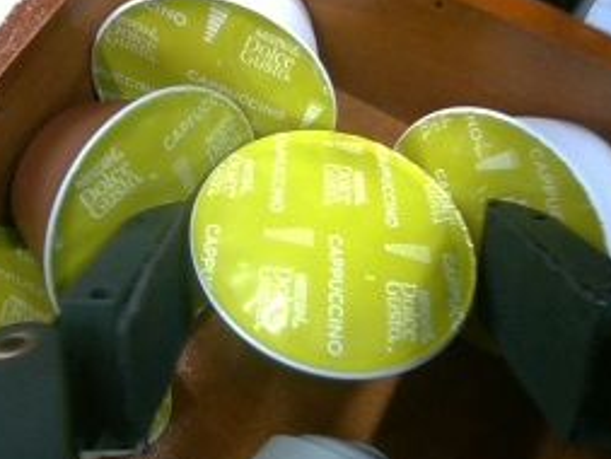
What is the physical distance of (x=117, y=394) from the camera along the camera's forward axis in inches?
2.46

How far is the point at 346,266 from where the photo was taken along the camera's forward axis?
0.276 ft

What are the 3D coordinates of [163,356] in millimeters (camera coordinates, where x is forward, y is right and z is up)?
(77, -21, -19)

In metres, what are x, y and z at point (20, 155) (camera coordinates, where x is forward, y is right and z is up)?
(0.101, -0.056, 0.015)

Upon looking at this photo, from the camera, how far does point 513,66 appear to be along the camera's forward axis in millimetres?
107

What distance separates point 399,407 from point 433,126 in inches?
2.54

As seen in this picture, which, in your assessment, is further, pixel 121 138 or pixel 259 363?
pixel 259 363

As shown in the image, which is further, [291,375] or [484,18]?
[291,375]

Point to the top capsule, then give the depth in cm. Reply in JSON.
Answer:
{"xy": [329, 242], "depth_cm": 8.6}

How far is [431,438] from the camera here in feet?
0.396

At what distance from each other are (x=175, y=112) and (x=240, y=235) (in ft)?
0.087

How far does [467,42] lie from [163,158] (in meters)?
0.066

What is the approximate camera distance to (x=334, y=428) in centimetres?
12.0

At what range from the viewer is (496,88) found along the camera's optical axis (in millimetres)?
113

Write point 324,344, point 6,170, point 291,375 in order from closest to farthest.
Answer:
point 324,344
point 6,170
point 291,375

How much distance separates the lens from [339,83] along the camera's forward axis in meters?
0.138

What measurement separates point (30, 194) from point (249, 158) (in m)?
0.041

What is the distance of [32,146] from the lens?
0.099 m
